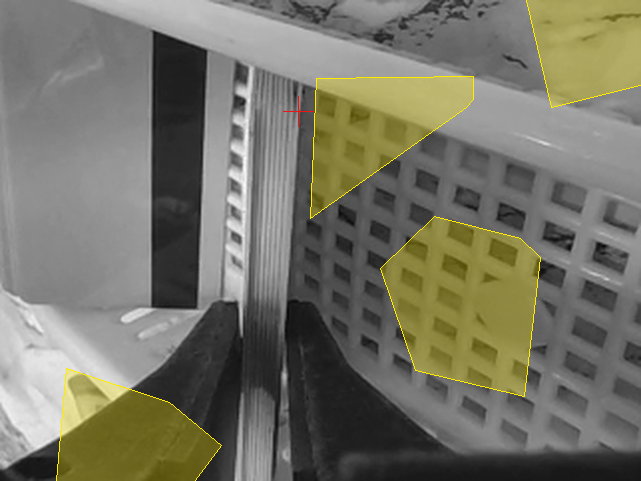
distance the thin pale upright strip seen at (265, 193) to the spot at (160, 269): 9 centimetres
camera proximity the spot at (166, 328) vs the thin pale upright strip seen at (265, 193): The thin pale upright strip seen at (265, 193)
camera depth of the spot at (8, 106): 18 centimetres
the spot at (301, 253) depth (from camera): 19 centimetres
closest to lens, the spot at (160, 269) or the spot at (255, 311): The spot at (255, 311)
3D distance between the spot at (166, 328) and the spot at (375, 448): 14 centimetres
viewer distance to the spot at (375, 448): 8 centimetres
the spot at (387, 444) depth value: 8 centimetres
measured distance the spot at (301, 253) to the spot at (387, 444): 11 centimetres
